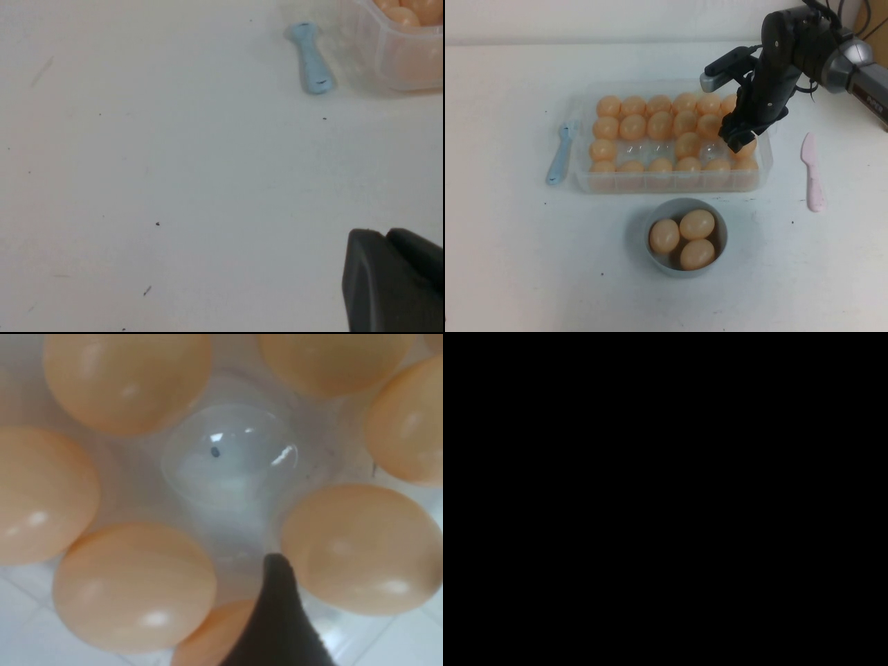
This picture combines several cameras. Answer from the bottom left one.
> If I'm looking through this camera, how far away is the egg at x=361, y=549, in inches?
about 4.9 inches
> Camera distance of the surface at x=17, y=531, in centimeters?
about 12.0 centimeters
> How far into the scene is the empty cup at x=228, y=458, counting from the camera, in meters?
about 0.157 meters
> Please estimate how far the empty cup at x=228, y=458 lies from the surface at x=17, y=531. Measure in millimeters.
about 76 millimeters
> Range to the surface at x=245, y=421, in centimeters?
about 15.5 centimeters
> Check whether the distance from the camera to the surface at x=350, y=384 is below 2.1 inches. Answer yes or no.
no
